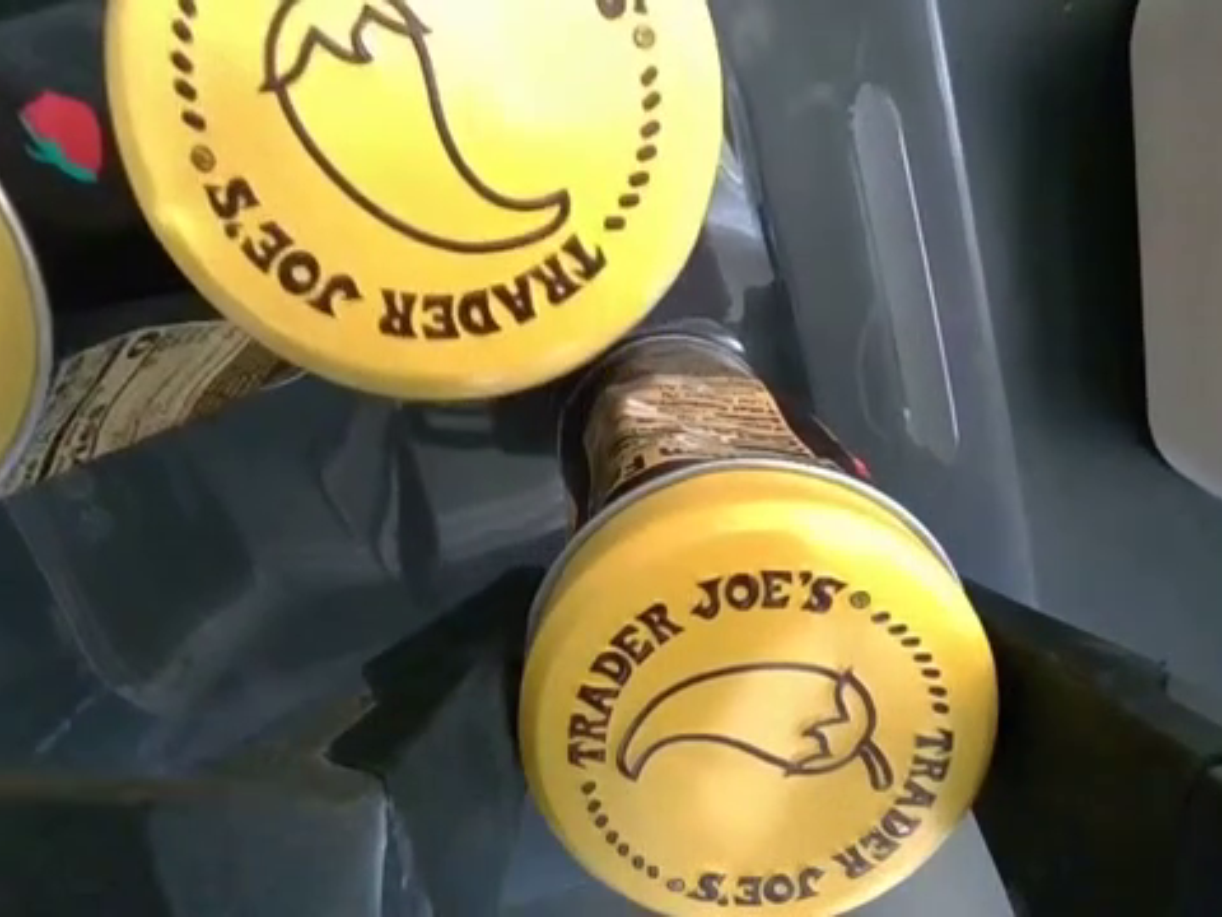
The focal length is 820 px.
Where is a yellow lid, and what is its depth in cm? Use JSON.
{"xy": [423, 164], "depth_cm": 6.3}
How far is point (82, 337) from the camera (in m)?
0.09
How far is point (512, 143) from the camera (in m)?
0.06
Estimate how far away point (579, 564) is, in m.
0.08
